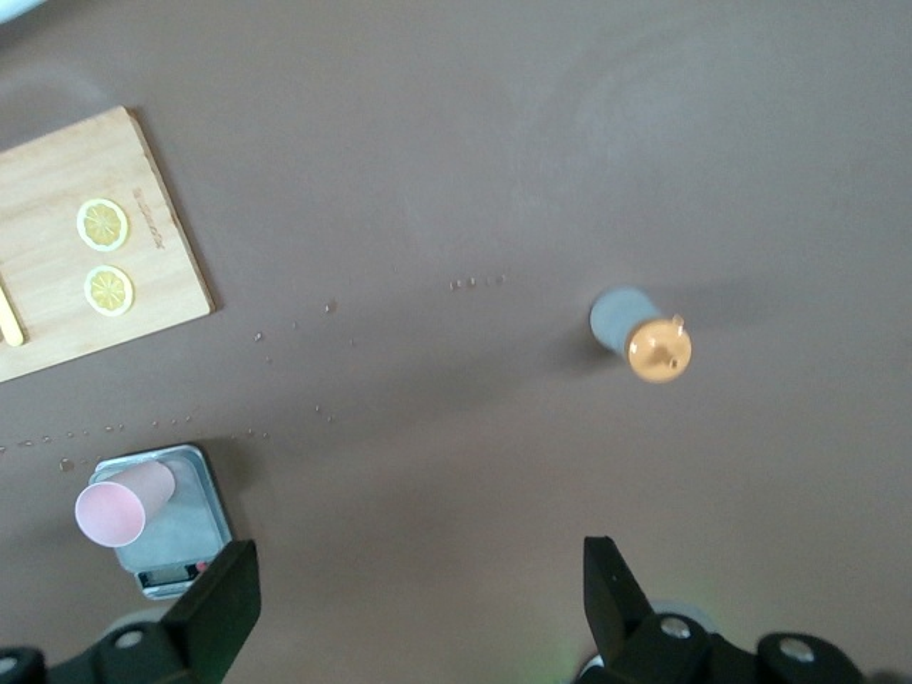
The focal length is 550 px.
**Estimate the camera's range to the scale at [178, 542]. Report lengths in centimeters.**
roughly 69.1 centimeters

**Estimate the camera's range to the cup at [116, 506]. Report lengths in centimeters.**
roughly 58.6 centimeters

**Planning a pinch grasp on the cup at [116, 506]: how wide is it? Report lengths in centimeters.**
roughly 7.0 centimeters

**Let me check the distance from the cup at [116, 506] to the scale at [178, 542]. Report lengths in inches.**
roughly 5.1 inches

